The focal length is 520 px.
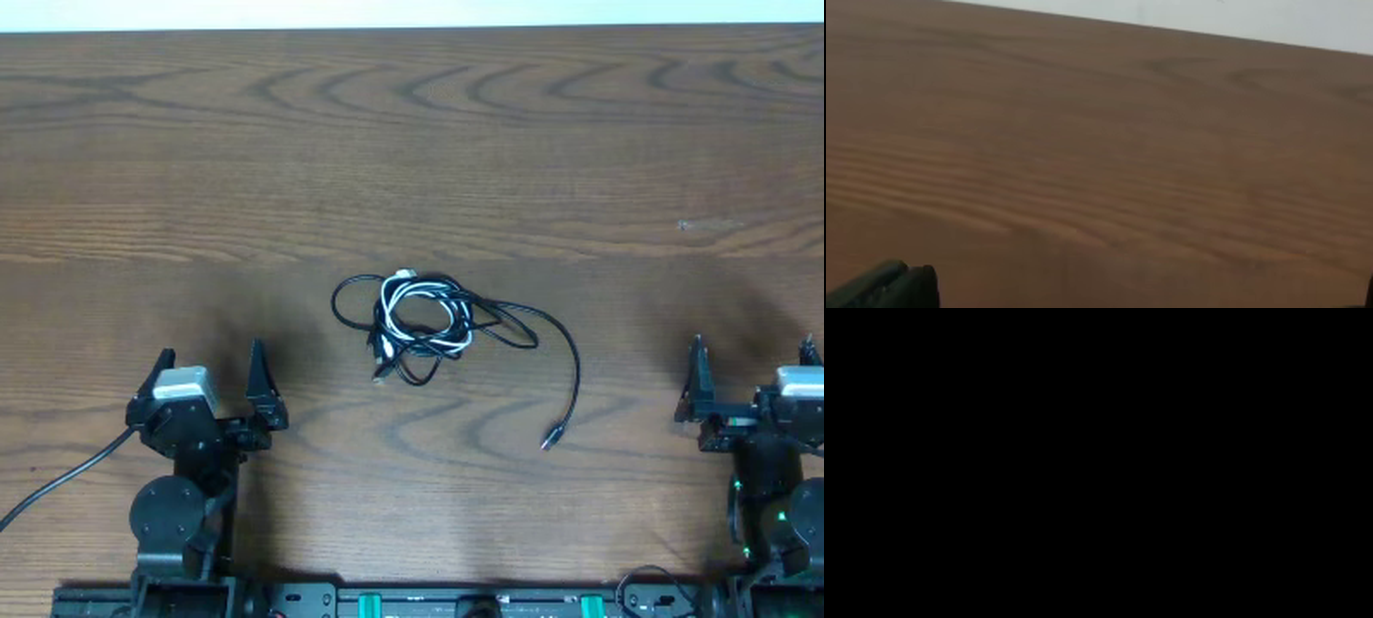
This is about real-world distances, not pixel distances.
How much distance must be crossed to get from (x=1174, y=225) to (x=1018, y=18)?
0.363 metres

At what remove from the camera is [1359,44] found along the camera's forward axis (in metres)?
0.569

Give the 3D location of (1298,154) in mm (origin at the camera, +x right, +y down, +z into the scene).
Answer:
(164, 0, 412)

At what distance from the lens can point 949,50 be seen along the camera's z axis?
0.536 metres

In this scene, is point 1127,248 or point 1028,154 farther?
point 1028,154

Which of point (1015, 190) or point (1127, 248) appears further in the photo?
point (1015, 190)

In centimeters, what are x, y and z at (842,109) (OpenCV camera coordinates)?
(-20.7, -3.8, 44.3)

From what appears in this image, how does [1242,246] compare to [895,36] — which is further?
[895,36]

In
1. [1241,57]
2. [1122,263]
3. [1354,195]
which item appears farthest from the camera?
[1241,57]

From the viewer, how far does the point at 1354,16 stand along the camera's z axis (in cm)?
55.2

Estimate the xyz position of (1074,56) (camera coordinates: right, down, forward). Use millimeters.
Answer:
(-25, -101, 535)

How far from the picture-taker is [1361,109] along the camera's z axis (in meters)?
0.475

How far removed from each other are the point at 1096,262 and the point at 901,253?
114 mm

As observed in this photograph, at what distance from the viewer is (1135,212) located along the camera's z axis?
0.355 m

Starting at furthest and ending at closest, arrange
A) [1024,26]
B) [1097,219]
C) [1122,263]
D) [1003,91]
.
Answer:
[1024,26] > [1003,91] > [1097,219] > [1122,263]

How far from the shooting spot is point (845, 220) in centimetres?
34.3

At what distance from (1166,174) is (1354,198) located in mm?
141

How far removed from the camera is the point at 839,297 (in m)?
0.085

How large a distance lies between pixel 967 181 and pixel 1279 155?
0.792ft

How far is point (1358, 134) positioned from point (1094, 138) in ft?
0.766

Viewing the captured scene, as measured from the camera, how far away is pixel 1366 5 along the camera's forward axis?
21.33 inches

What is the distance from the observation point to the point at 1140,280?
0.310 meters

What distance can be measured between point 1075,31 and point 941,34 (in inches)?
5.62
